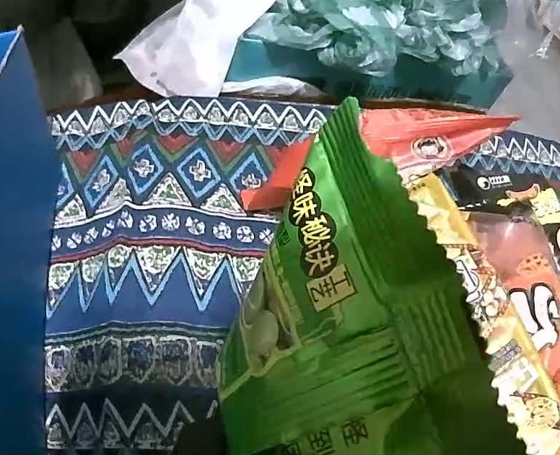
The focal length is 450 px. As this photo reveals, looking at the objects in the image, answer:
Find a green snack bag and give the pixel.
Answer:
(359, 363)

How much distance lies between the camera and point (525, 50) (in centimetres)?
40.6

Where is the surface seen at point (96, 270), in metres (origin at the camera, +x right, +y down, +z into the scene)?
(-0.100, 0.022, 0.226)

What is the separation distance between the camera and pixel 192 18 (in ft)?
1.28

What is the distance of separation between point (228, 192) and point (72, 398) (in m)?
0.15

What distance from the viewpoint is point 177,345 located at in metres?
0.20

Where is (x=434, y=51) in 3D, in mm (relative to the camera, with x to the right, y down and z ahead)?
(149, -178, 397)

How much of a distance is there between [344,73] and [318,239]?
36.8 centimetres

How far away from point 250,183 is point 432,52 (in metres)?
0.25

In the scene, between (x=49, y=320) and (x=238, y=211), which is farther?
(x=238, y=211)

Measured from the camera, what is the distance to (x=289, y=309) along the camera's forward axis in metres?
0.07

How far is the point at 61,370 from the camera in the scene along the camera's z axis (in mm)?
198

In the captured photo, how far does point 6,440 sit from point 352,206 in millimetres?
155

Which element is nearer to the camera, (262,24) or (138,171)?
(138,171)

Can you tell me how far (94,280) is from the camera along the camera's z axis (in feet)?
0.73

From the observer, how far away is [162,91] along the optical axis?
43.1 centimetres

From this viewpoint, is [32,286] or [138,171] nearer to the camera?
[32,286]

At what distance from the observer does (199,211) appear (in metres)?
0.25
